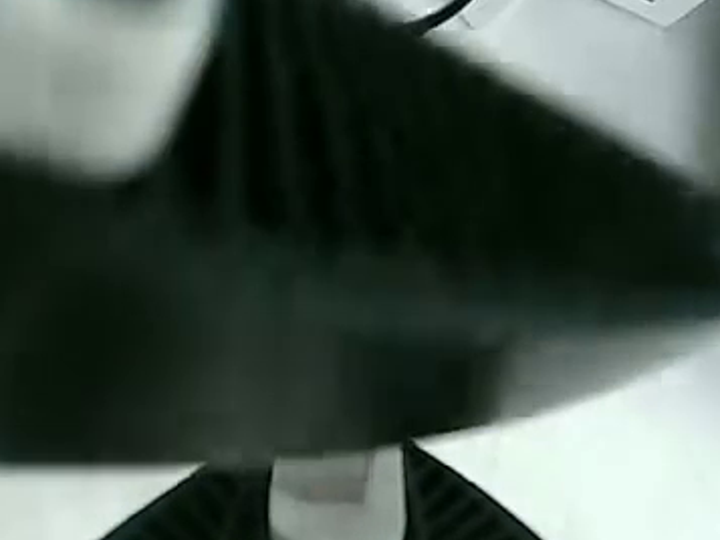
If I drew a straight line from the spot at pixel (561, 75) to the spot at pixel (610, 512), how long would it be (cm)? 14.4
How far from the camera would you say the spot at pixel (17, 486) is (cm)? 19.3
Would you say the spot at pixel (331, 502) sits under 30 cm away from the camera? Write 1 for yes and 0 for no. 1
